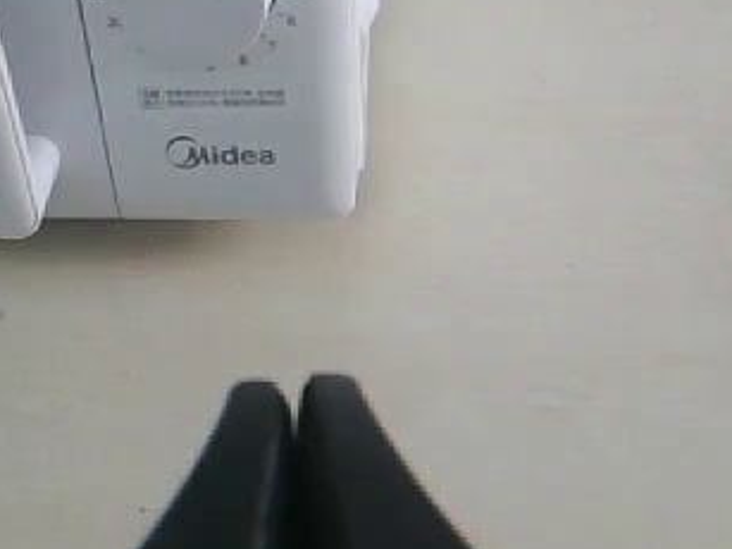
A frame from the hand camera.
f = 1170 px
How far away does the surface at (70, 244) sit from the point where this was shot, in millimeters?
411

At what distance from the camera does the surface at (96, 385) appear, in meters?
0.361

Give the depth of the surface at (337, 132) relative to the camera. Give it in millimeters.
366

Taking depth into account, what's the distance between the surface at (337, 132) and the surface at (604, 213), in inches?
4.1

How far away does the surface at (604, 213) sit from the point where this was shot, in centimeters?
41.2

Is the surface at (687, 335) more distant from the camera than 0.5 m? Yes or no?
No

